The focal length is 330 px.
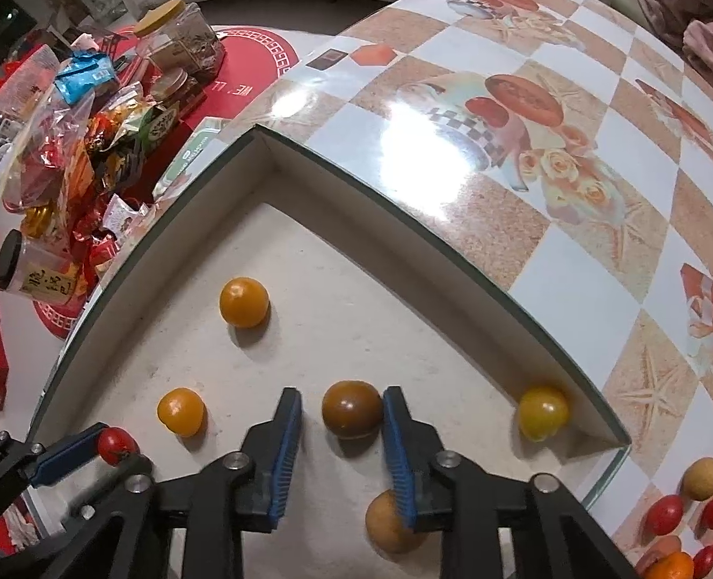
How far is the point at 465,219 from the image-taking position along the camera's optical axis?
0.15 metres

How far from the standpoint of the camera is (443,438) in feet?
0.39

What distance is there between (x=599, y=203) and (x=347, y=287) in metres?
0.14

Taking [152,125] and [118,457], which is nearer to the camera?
[118,457]

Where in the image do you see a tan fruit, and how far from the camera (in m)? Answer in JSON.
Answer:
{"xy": [388, 523], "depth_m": 0.092}

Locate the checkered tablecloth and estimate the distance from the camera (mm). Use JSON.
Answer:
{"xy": [589, 137], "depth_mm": 148}

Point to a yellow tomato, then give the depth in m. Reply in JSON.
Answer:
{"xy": [542, 411], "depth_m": 0.101}

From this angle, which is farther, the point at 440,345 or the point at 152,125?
the point at 152,125

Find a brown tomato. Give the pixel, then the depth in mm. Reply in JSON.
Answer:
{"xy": [352, 409], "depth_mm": 108}

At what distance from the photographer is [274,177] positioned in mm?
166

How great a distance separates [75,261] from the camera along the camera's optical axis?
403 millimetres

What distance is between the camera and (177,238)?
0.15 m

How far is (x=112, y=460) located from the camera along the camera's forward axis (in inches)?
4.51

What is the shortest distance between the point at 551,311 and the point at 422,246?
2.71 inches

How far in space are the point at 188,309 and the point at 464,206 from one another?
0.14 meters

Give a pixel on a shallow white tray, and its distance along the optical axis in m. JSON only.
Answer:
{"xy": [272, 163], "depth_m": 0.160}

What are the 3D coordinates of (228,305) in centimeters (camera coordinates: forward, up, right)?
(12.9, -0.6, -5.3)

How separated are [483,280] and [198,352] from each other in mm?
128

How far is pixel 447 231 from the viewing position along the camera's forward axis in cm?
14.6

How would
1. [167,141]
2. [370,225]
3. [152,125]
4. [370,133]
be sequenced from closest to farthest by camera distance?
[370,225]
[370,133]
[152,125]
[167,141]

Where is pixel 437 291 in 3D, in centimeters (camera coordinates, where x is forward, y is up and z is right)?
(13.4, 0.0, 3.4)

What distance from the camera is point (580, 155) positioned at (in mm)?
146
